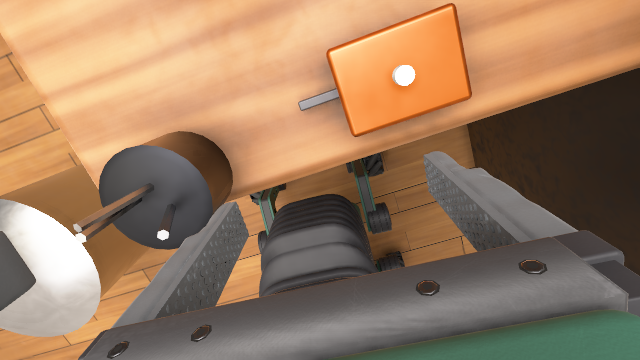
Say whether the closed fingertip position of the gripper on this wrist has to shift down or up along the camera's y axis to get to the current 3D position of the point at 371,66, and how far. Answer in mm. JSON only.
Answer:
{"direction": "up", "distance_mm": 105}

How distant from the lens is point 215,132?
0.337 metres

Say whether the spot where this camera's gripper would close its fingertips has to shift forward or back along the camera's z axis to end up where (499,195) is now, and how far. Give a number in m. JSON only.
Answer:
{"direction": "back", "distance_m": 0.074}

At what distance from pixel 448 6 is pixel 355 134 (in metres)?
0.124

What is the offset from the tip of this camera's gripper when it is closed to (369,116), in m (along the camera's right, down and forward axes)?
(0.037, -0.066, 0.093)

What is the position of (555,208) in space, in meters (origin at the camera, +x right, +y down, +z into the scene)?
(0.542, 0.066, 0.723)

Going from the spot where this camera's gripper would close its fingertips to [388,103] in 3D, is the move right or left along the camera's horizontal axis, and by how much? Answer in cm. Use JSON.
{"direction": "right", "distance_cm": 5.3}

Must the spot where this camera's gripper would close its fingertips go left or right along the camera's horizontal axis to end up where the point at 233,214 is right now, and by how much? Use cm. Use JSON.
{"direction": "left", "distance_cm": 5.6}

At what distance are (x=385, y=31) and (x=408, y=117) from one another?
0.242ft

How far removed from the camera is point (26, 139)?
1.156 m

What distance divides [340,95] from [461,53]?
0.343 feet

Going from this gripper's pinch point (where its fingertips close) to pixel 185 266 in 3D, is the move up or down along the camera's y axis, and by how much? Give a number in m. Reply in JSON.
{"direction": "down", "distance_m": 0.025}

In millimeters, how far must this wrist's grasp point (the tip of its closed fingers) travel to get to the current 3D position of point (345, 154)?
164

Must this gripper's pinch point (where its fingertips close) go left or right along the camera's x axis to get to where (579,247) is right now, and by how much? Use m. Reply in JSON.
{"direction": "right", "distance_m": 0.056}

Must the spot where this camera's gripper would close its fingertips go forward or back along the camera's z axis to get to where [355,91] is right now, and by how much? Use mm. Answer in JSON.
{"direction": "forward", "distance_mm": 86}

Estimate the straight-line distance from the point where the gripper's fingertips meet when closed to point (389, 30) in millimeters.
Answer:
156

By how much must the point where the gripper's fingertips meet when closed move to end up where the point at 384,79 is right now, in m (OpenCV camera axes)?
(0.048, -0.095, 0.082)

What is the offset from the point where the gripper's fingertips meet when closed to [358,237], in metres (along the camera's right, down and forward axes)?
(0.076, 0.113, 0.488)

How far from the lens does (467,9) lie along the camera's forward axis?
29.2cm

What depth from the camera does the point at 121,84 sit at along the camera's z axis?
12.69 inches
